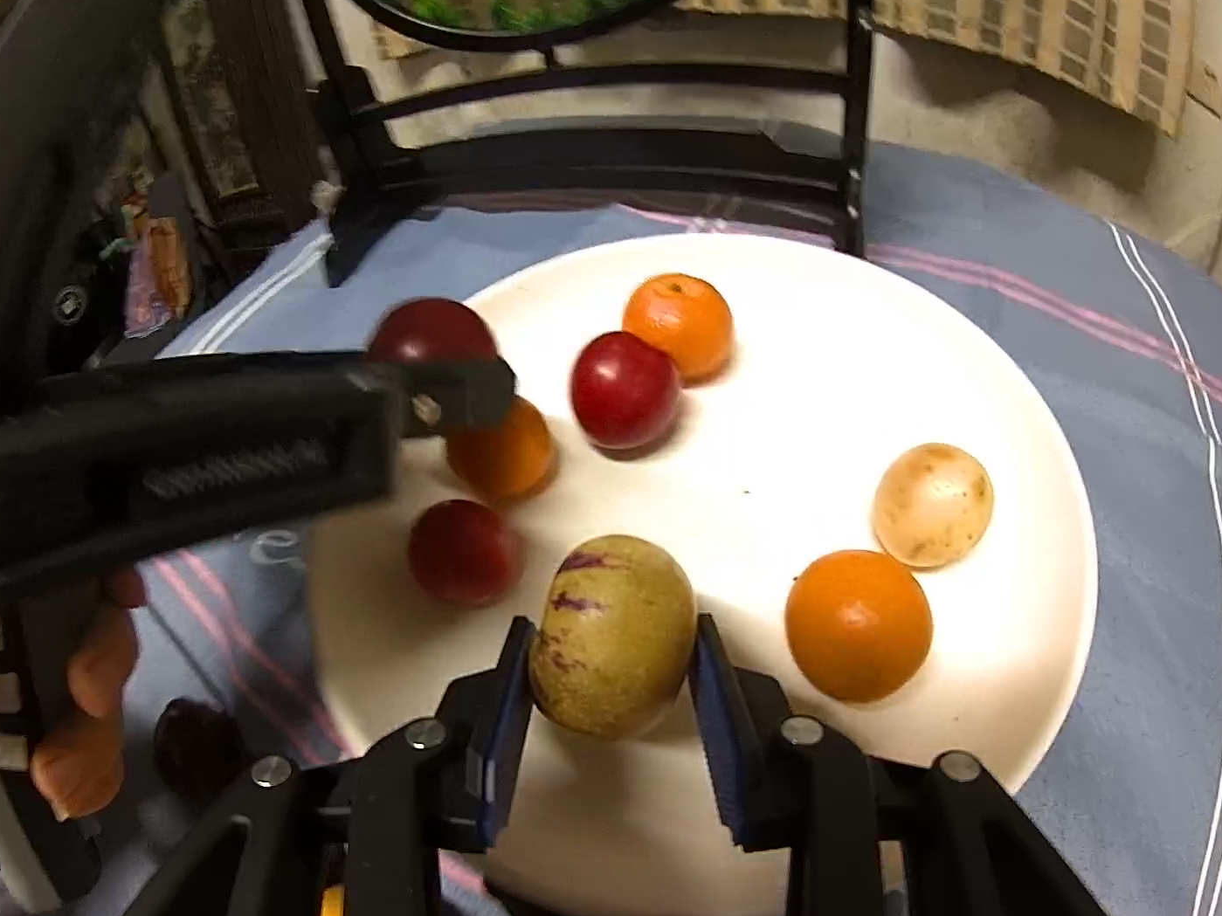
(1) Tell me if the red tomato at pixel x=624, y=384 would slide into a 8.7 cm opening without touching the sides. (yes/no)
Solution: yes
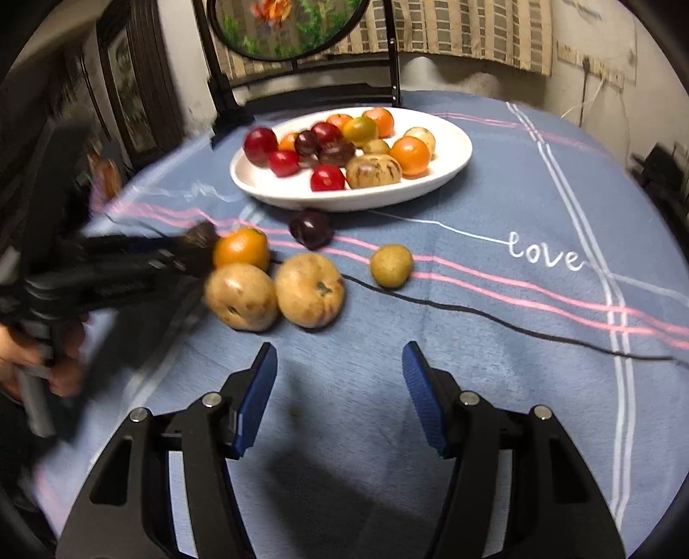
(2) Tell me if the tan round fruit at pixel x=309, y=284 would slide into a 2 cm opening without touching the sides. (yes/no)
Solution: no
